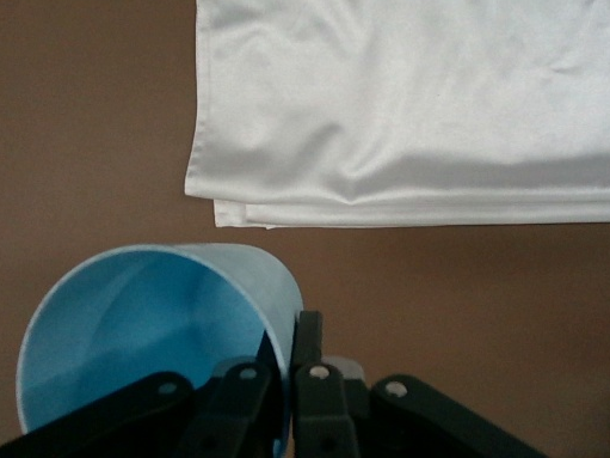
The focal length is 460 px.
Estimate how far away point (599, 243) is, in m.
0.389
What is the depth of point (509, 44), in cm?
38.7
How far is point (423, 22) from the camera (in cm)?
39.1
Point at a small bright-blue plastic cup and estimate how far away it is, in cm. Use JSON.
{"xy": [141, 311], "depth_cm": 17.2}
